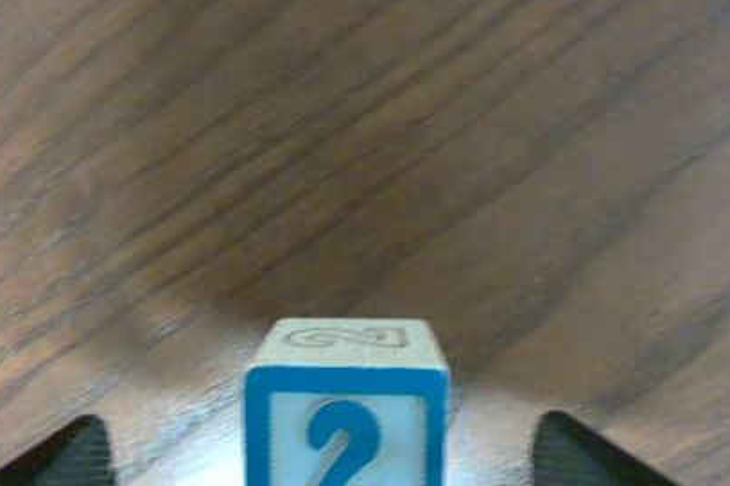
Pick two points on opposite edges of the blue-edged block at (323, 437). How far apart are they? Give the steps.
Physical span ≈ 2.8 cm
Opposite edges: (246, 437), (443, 437)
Apparent span = 443 − 246 = 197 px
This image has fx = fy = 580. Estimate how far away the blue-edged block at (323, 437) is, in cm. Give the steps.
Depth = focal length × physical span ÷ apparent span = 580 × 2.8 ÷ 197 = 8.2 cm
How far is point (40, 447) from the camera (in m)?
0.079
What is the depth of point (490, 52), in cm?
10.7
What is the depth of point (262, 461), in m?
0.085
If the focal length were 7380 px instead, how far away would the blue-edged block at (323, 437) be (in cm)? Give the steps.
Depth = focal length × physical span ÷ apparent span = 7380 × 2.8 ÷ 197 = 104.9 cm
